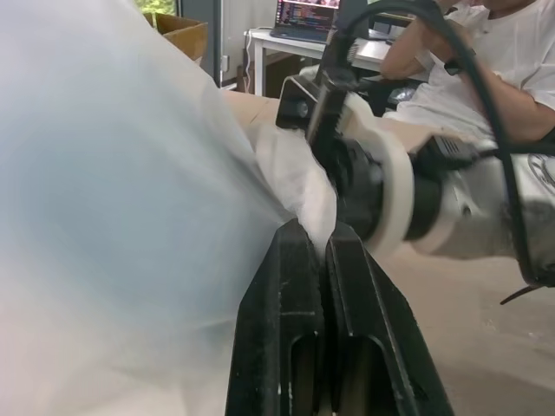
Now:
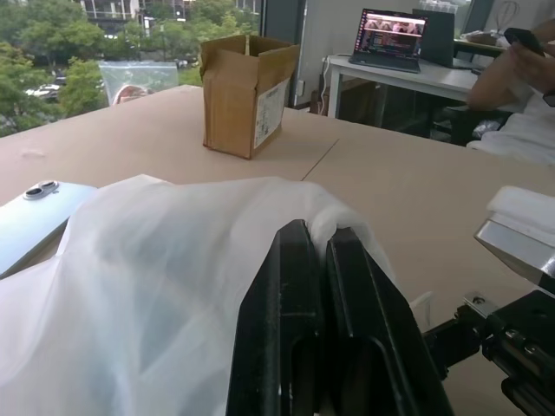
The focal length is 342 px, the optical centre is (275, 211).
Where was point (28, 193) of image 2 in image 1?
out of view
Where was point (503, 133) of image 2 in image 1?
[414, 104]
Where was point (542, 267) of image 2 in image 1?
moved
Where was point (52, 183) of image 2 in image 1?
out of view
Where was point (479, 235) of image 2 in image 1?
moved
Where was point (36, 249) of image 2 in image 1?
out of view
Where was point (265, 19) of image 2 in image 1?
out of view
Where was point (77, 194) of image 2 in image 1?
out of view
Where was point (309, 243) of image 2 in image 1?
on the gripper
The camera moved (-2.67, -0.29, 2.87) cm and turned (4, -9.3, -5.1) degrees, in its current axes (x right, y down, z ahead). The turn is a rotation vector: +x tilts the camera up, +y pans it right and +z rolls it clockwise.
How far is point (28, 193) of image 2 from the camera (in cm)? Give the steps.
Match in image 1: out of view, so can't triangulate
Depth by eye ≈ 33.4 cm
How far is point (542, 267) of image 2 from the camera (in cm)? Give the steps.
Match in image 1: it moved, so can't triangulate
Depth by eye ≈ 12.6 cm
